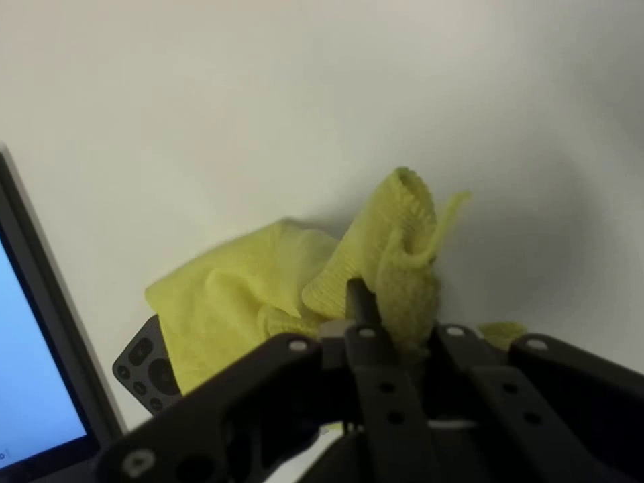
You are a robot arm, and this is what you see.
- Does the surface at (x=349, y=170) lie farther from the camera than the small dark remote @ (x=147, y=369)? Answer yes or no.
- No
- Camera-to-surface at (x=542, y=413) range?
- It's roughly 3.7 in from the lens.
- Estimate, in the real 3D scene, the distance from the small dark remote @ (x=147, y=369) to the surface at (x=101, y=200).
- 5.4 in or so.
- Let me know the depth of the surface at (x=101, y=200).
- Somewhere near 14.6 in.
